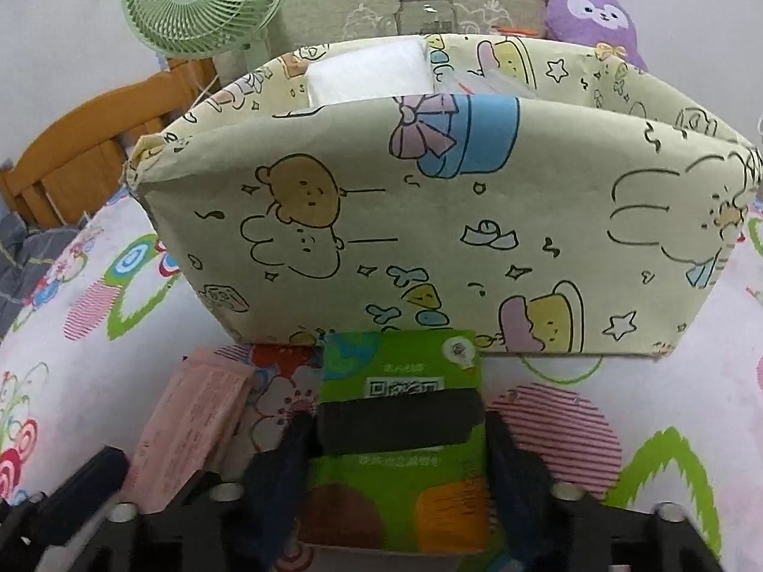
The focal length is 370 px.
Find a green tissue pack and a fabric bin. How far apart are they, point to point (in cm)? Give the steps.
Green tissue pack: pixel (401, 444), depth ≈ 9.8 cm
Fabric bin: pixel (458, 227), depth ≈ 9.4 cm
Gap in the image plane ≈ 6.0 cm
Depth gap = 9.8 − 9.4 = 0.4 cm
Distance = √(gap in the image plane² + depth gap²) = √(6.0² + 0.4²) = 6.0 cm
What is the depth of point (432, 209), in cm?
9.0
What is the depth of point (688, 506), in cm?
9.0
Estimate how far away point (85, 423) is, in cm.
13.9
